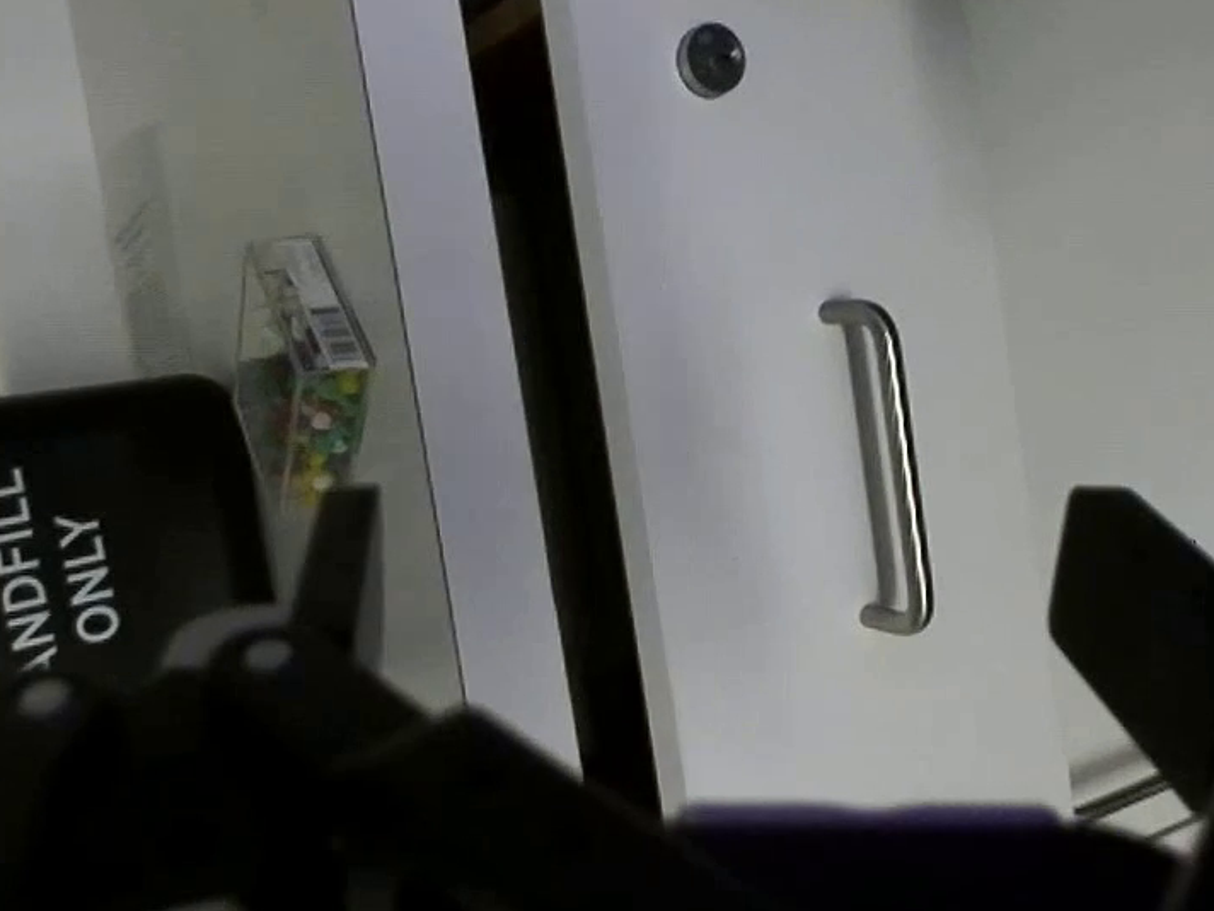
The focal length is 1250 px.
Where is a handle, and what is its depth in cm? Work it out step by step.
Pixel: (858, 314)
Edge pixels: (856, 300), (901, 634)
Apparent size = sqrt((901 - 856)^2 + (634 - 300)^2) = 337 px
True size ≈ 11.1 cm
Distance from the camera = focal length * true size / apparent size = 1250 * 11.1 / 337 = 41.2 cm
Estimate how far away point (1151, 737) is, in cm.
13.7
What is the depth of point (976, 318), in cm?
45.1
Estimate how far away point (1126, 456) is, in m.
0.592
